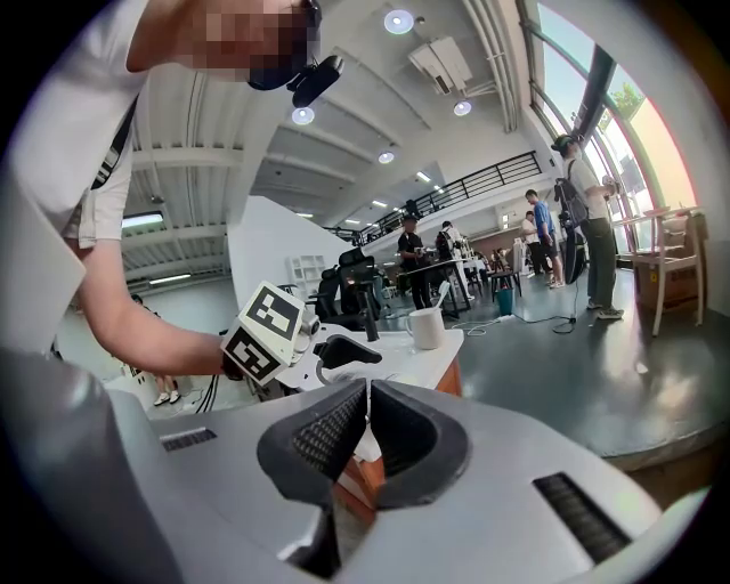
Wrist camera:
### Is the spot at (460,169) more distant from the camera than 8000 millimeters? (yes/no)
No.

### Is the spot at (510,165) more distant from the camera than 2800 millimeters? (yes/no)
Yes.

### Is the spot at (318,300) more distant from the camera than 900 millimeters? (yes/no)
Yes.

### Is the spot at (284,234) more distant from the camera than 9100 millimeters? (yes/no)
No.

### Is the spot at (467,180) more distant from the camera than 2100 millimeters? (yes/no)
Yes.

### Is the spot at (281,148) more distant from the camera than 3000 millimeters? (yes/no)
Yes.

